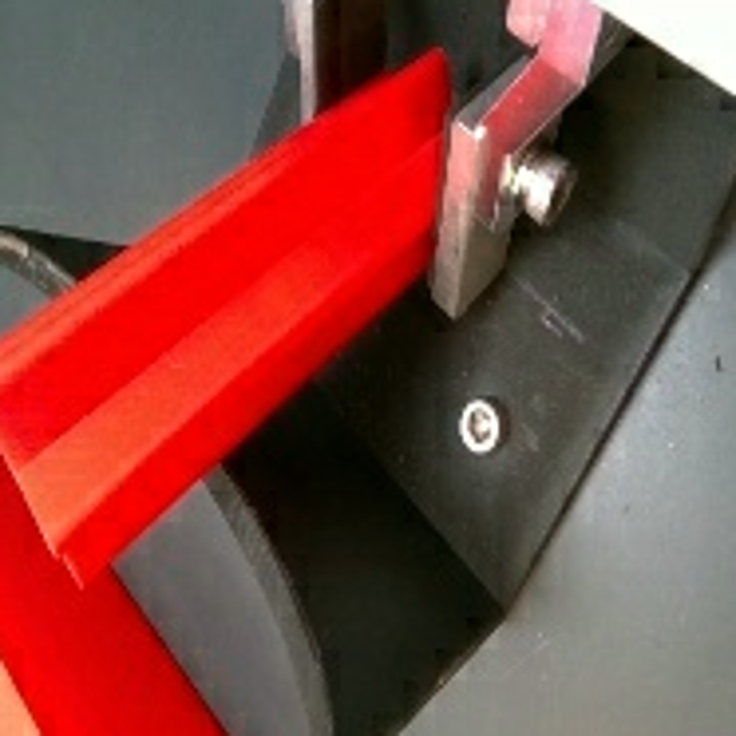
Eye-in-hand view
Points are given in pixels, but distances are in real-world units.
[request] What's the distance between pixel (13, 726) and pixel (734, 156)?
[reply] It's about 0.218 meters.
[request] From pixel (362, 500), how far is pixel (591, 417)?
[reply] Best guess: 0.054 meters.
[request] Work out how far pixel (734, 156) is from the camera's viewpoint.
[reply] Roughly 0.115 meters.
[request] How far into the scene is pixel (591, 417), counting from the camera?
[reply] 0.137 meters.
[request] Taking depth into account, what's the distance between pixel (524, 81) and pixel (718, 433)?
[reply] About 0.069 meters, straight-line.
[request] Does the camera see pixel (362, 694) from a shorter distance than pixel (362, 500)? True or false?
[reply] True.
[request] What's the z-distance of pixel (13, 726) from the camera?
[reply] Maybe 0.185 meters.
[request] How far does pixel (718, 433) lie from the point of view of this shot?
[reply] Looks like 0.130 meters.
